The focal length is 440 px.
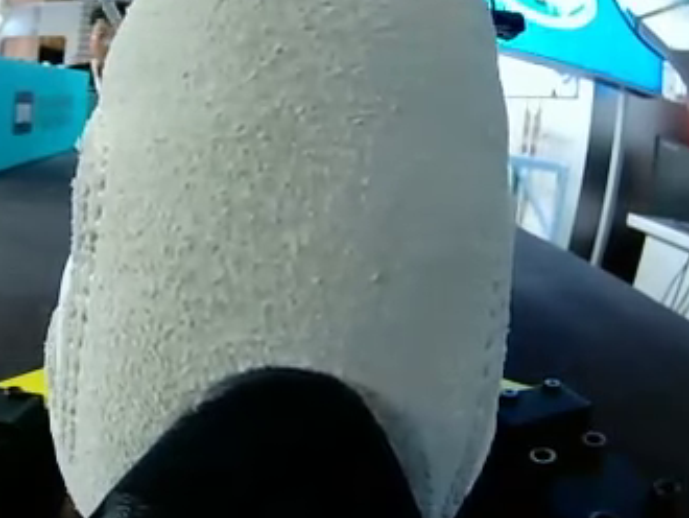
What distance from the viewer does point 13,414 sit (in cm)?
5.9

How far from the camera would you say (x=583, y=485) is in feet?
0.197

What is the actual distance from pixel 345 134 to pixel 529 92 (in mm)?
4125

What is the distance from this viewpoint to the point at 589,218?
1.870m

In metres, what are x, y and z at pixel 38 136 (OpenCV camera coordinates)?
(-0.415, -0.159, 0.482)

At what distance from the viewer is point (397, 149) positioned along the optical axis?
0.175 feet

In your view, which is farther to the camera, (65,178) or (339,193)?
(65,178)

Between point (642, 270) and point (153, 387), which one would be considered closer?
point (153, 387)

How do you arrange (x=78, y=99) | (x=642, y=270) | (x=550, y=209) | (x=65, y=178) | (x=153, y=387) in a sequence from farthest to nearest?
(x=550, y=209) → (x=642, y=270) → (x=78, y=99) → (x=65, y=178) → (x=153, y=387)

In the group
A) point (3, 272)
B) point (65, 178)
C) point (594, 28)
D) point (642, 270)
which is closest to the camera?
point (3, 272)

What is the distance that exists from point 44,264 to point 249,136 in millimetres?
234

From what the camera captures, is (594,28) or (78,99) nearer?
(78,99)

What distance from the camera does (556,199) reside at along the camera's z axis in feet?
8.499

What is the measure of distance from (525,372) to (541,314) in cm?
8.7

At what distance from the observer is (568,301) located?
0.295 metres

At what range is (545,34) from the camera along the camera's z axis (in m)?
1.422

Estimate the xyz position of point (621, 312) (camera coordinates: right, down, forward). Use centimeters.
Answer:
(21.0, 4.7, 28.5)

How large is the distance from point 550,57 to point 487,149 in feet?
5.768

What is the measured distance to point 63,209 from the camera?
0.319 metres

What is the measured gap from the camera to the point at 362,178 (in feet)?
0.171

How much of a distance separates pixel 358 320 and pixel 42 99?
24.66 inches

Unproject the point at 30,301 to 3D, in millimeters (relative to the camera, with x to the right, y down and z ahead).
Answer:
(-149, 26, 174)

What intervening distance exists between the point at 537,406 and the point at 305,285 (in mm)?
59
